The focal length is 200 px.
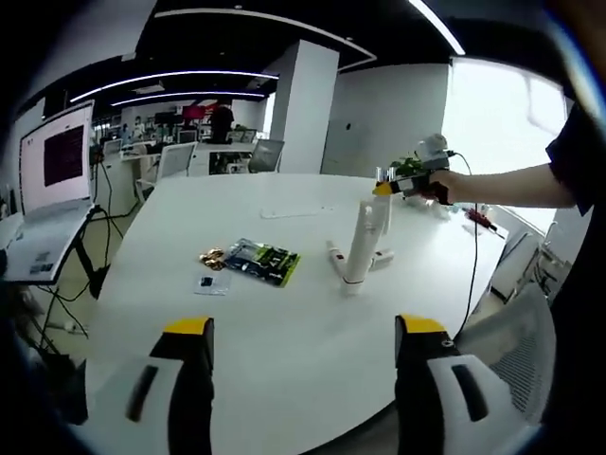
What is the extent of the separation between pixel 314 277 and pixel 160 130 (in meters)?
5.288

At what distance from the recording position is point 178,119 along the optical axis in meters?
3.562

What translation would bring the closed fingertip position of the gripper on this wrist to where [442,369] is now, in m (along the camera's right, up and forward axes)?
(0.055, -0.004, -0.076)

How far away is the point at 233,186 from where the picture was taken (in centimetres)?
86.3

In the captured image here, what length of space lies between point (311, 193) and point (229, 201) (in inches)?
14.64

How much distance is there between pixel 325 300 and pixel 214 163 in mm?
2588

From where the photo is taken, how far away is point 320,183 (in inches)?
43.27

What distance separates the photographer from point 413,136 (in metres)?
2.337

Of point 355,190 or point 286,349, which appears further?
point 355,190

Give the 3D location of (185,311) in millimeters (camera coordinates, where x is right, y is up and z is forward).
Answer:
(-203, -139, 266)

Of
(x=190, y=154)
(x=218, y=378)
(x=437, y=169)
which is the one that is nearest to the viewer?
(x=218, y=378)

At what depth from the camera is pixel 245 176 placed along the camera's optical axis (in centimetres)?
104.2

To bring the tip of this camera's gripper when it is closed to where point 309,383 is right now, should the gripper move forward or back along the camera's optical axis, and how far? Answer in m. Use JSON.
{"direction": "forward", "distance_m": 0.078}

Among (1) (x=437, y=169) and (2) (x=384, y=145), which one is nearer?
(1) (x=437, y=169)

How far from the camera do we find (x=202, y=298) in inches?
11.85

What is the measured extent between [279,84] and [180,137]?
224.7 centimetres

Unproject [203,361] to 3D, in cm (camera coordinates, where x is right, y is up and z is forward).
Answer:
(-4.6, -5.9, 6.5)

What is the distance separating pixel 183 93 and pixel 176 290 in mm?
6385

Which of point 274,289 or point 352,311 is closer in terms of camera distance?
point 352,311

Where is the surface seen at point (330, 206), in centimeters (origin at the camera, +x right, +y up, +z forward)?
(9.5, 8.5, 79.3)

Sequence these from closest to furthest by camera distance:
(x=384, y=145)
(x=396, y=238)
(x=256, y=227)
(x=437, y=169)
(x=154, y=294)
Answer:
(x=154, y=294) < (x=437, y=169) < (x=256, y=227) < (x=396, y=238) < (x=384, y=145)

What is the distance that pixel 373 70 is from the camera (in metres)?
2.660

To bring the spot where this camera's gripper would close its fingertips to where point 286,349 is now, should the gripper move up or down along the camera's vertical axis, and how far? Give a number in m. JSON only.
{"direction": "down", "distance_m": 0.124}

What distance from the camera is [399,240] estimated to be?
60.4 cm

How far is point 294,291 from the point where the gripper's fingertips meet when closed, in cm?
24.5

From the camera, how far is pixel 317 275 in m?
0.407

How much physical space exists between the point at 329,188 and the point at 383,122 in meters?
2.527
